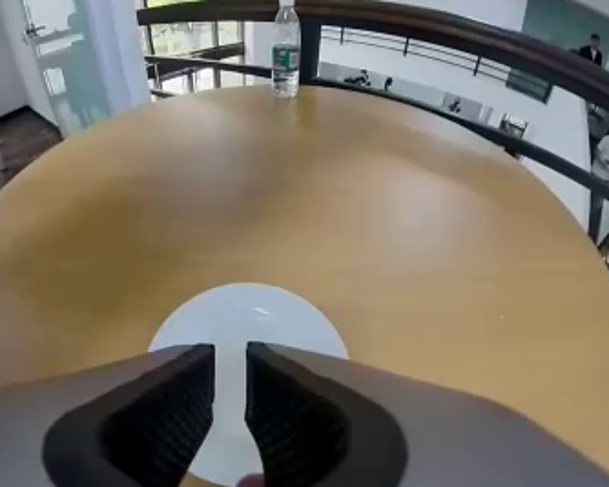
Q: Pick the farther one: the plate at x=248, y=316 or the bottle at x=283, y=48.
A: the bottle
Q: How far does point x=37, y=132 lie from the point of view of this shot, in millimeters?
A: 1553 mm
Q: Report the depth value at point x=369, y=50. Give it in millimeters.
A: 4874 mm
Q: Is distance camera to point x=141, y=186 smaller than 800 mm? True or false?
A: true
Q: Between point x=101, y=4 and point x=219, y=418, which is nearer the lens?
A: point x=219, y=418
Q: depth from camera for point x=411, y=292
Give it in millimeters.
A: 275 mm
